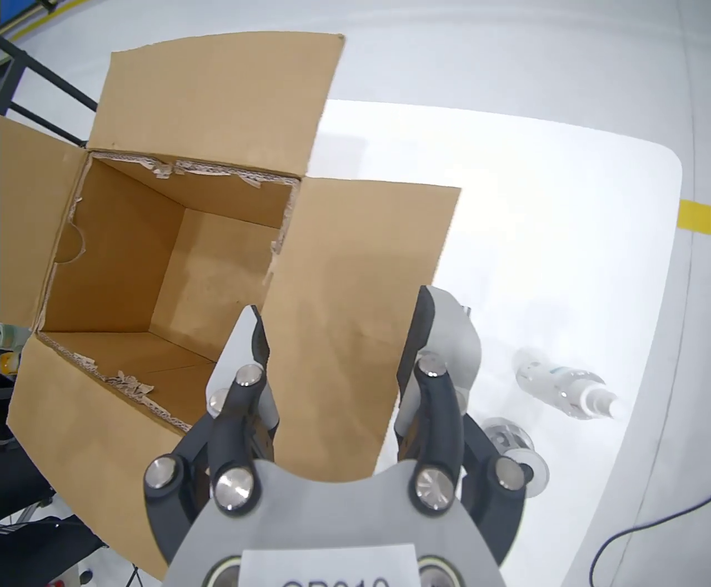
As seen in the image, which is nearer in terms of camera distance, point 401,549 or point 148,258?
point 401,549

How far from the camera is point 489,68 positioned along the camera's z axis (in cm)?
91.0

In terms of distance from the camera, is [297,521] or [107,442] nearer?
[297,521]

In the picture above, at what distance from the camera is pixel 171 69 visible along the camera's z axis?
0.26 m

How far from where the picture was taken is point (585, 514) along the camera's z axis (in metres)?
0.26

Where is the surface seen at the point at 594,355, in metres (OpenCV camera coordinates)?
(0.269, 0.068, 0.280)

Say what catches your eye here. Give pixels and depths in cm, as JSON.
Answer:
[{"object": "bottle", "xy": [559, 383], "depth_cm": 21.8}, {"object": "spool", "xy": [515, 444], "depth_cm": 24.9}]

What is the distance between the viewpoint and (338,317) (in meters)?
0.19

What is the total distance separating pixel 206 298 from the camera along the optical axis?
412 millimetres

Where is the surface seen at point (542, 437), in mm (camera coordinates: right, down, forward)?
(214, 159, 286)

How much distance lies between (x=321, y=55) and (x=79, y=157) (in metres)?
0.29

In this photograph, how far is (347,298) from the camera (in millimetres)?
191

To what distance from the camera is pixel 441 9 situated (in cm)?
99.1

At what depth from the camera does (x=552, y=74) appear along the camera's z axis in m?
0.85

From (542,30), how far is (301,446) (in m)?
1.48

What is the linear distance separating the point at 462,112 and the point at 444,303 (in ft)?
1.21

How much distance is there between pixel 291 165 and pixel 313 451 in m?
0.22

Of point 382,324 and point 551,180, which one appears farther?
point 551,180
